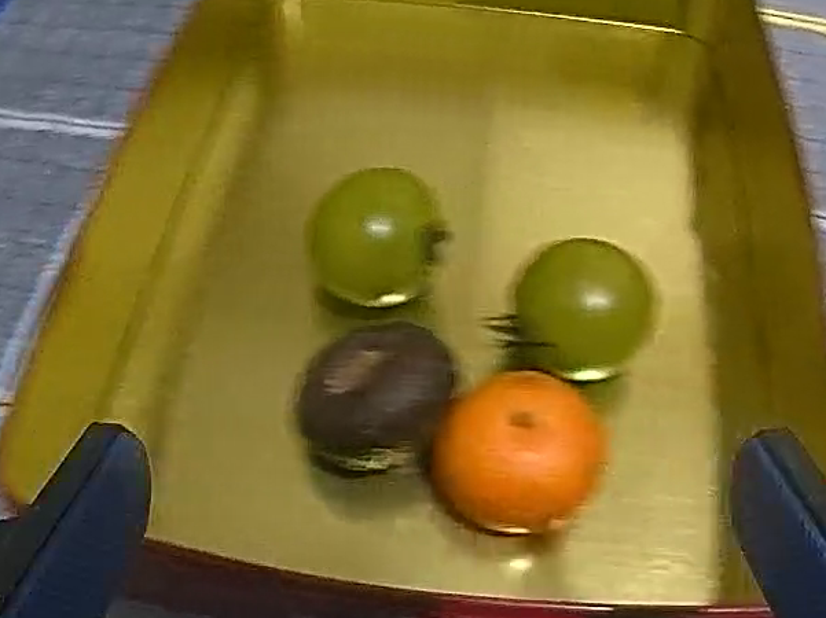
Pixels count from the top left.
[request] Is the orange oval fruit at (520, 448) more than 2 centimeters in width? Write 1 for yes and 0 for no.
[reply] 1
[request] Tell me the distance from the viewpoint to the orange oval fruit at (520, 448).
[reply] Looks like 17.8 centimeters.
